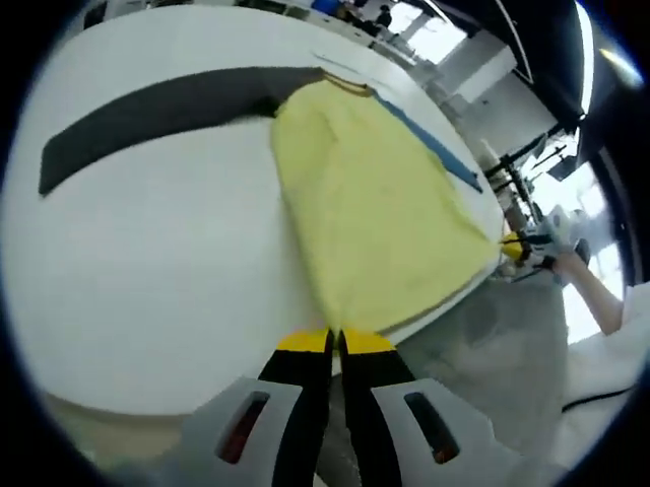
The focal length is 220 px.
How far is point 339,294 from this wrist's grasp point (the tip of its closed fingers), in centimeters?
3.1

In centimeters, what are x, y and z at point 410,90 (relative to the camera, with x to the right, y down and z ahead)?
(31.0, -59.1, 68.0)

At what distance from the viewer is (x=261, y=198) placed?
16.3cm

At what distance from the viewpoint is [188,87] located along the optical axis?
6.46 inches

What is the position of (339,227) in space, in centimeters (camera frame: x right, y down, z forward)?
(0.5, -0.8, 18.0)

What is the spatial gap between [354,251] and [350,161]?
0.113 metres

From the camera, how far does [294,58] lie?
0.320 metres

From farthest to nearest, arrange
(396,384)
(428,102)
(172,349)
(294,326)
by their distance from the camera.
1. (428,102)
2. (294,326)
3. (172,349)
4. (396,384)

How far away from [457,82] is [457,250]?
14.828 ft

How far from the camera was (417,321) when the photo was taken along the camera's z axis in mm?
193

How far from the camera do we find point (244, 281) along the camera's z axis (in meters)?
0.131

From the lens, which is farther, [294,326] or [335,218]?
[335,218]

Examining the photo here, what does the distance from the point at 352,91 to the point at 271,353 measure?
0.423m

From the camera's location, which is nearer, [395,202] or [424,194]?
[395,202]

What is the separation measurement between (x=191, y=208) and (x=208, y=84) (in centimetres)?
18.3

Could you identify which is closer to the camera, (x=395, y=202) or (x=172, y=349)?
(x=172, y=349)

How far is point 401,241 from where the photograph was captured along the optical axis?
212mm

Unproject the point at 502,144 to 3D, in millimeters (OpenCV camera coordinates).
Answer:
(3627, -2005, 3253)

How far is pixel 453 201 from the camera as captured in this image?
1.122 feet

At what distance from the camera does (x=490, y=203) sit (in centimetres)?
56.4

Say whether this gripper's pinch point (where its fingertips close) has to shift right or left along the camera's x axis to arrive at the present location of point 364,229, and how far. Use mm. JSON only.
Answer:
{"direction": "right", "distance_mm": 30}

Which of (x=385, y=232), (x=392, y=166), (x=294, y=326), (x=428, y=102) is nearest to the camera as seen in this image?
(x=294, y=326)

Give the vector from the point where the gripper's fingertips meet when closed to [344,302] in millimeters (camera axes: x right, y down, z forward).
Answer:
(10, -3, 27)

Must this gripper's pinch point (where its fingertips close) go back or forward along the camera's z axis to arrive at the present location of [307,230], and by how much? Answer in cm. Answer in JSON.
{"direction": "forward", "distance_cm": 4.4}

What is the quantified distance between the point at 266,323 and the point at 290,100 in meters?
0.257

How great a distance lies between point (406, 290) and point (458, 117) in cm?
373.3

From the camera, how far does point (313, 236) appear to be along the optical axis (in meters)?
0.167
